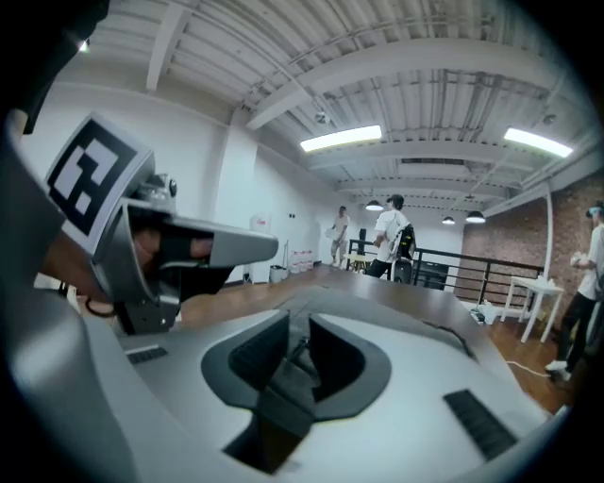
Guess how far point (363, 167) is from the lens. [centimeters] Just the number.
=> 359.9
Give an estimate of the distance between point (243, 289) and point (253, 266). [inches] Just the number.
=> 16.9
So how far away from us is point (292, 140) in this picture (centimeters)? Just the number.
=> 276.4
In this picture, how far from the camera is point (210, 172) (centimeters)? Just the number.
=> 184.3
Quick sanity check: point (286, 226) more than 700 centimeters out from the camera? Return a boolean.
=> False
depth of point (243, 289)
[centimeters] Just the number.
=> 227.0
